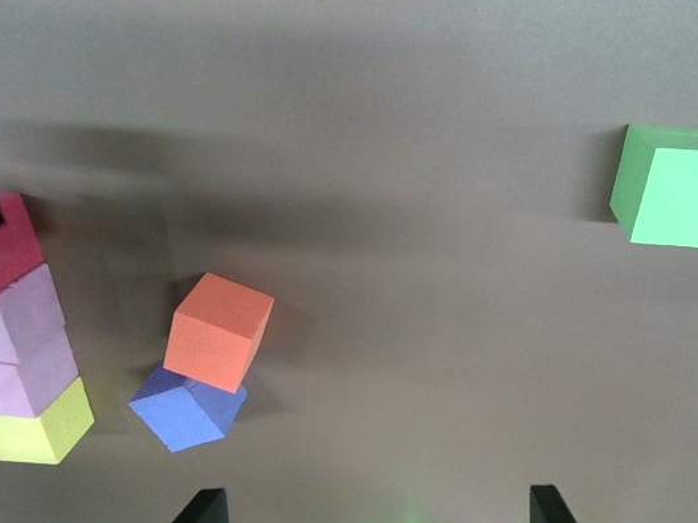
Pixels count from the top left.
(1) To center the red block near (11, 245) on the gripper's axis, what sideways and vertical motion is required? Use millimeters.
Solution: 299 mm left and 80 mm up
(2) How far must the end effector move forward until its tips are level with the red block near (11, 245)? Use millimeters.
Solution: about 242 mm
